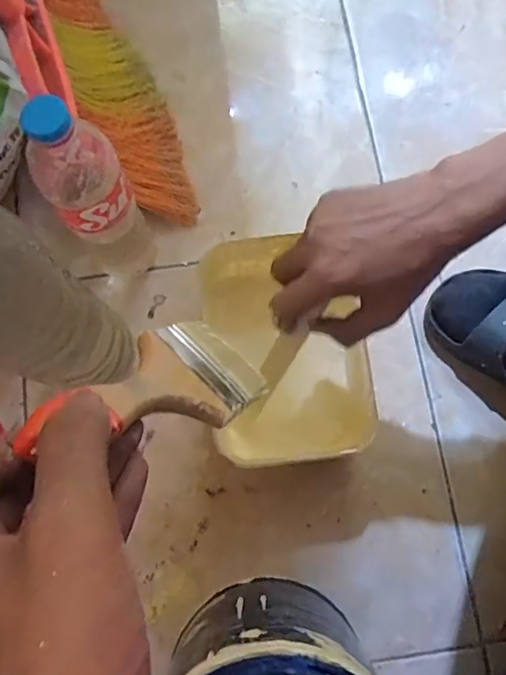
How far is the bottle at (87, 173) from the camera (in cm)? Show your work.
Edge pixels: (29, 99), (143, 269)
Physical size ≈ 17.1 cm
Apparent size = sqrt((143 - 29)^2 + (269 - 99)^2) = 205 px
Focal length ≈ 520 px
Distance from the camera = focal length * physical size / apparent size = 520 * 17.1 / 205 = 43.4 cm
